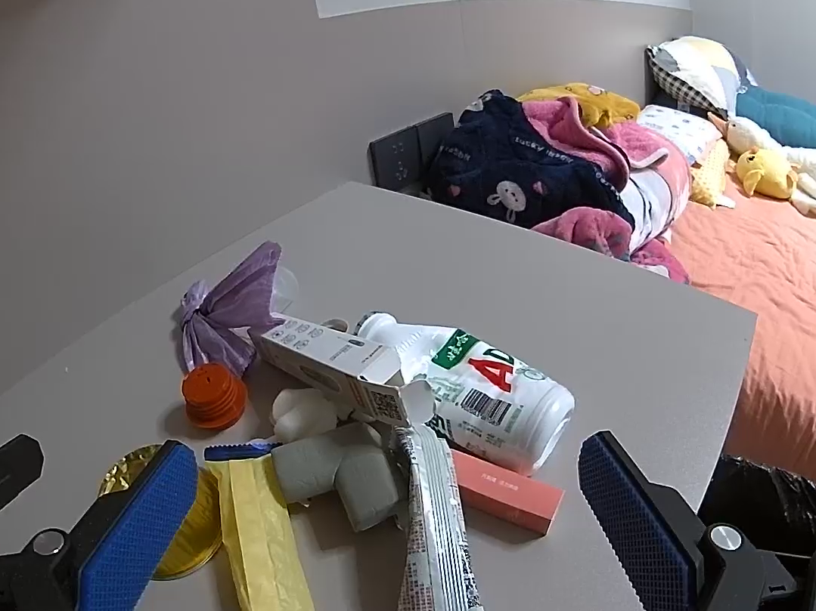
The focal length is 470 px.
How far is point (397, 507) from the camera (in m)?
0.20
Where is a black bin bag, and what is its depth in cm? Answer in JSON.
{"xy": [736, 503], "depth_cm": 28.9}
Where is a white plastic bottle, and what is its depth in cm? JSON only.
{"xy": [501, 411], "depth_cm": 22.9}
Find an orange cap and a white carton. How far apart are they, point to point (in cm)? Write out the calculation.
Orange cap: at (216, 397), depth ≈ 27.3 cm
White carton: at (355, 370), depth ≈ 23.3 cm
Offset across the image ≈ 9.3 cm
Depth offset = 27.3 − 23.3 = 4.0 cm
Total distance = √(offset across the image² + depth offset²) = √(9.3² + 4.0²) = 10.1 cm
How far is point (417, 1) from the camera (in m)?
0.54
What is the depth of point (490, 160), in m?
0.59
